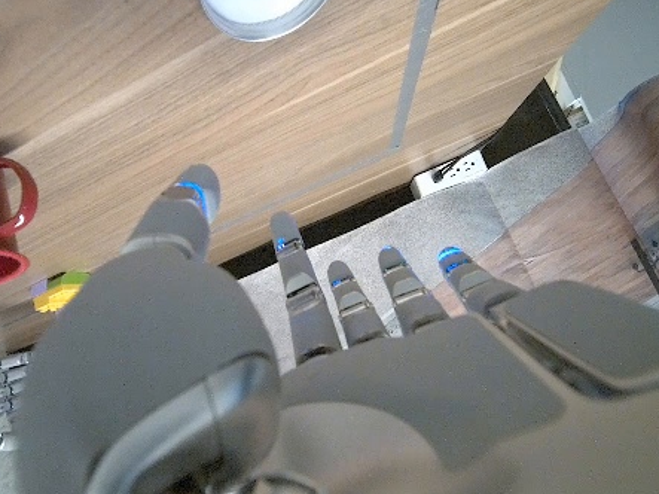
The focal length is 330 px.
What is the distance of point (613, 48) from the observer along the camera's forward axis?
4.999 ft

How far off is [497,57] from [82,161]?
0.446m

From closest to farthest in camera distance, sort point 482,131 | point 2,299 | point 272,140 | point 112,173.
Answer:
point 112,173
point 272,140
point 2,299
point 482,131

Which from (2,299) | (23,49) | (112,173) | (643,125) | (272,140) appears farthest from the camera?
(643,125)

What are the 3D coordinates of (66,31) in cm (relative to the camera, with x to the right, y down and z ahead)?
(-14.9, -11.2, 17.0)

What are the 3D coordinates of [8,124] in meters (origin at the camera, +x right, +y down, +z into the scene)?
(-0.223, -0.079, 0.203)

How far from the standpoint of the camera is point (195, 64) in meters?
0.229

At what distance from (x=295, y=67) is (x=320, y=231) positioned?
532 mm

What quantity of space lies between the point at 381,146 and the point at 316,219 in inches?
11.70

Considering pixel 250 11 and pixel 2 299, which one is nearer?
pixel 250 11

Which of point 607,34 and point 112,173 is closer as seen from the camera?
point 112,173

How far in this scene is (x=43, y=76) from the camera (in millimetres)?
186

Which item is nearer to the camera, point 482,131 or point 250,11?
point 250,11

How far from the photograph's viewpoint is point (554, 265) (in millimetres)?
715

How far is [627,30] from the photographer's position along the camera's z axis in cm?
152.2

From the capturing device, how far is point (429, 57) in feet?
1.140

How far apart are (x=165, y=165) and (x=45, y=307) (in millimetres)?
360

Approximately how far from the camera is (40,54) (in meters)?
0.174

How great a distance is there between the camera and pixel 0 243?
0.652 ft

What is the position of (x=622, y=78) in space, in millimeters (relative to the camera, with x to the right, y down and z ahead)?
(1158, -621, 1510)

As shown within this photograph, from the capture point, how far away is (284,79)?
11.25 inches

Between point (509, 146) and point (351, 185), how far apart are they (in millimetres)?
369

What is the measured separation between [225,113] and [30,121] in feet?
0.476
